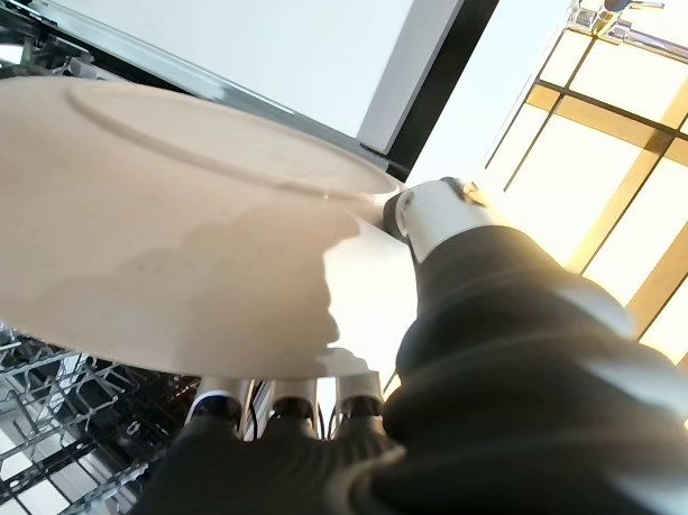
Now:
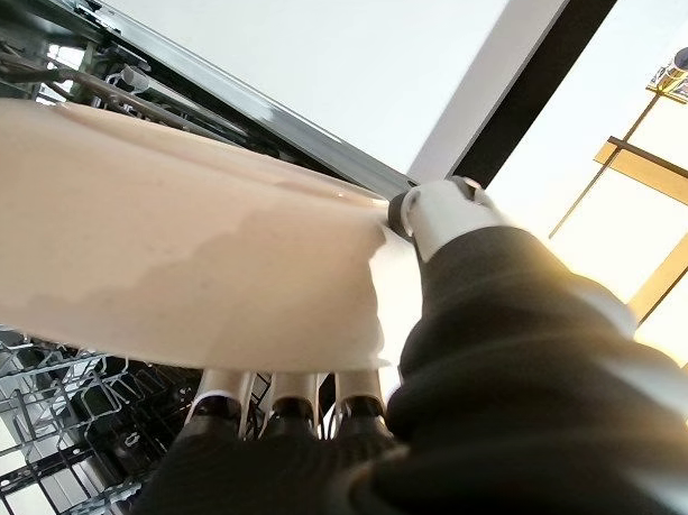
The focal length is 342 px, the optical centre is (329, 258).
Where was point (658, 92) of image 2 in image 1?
[593, 36]
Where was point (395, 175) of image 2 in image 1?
[346, 142]
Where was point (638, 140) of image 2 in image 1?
[579, 86]
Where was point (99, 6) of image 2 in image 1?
out of view
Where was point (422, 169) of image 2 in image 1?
[369, 134]
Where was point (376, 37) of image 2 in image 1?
[312, 10]
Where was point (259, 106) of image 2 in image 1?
[211, 85]
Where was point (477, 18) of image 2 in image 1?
out of view
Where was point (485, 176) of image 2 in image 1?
[424, 132]
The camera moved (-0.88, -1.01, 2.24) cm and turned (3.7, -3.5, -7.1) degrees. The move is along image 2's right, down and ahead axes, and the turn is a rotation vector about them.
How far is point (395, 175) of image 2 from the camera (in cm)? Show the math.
Same point in image 1: (346, 142)
Lens distortion: small
Corrected for the turn = (346, 142) rotated by (-3.7, 3.5, 7.1) degrees = (379, 170)
Disparity in x = 379 - 395 = -16 px
Pixels from centre = 379 - 329 = 50 px
Depth = (focal length × move right - pixels from centre × move ahead) / disparity = (342 × (-0.88) - 50 × 2.24) / (-16) = (-300.96 - 112) / (-16) = -412.96 / (-16) = 25.8 cm
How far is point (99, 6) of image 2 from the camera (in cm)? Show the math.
Same point in image 1: out of view, so can't triangulate
Depth by eye ≈ 38.3 cm
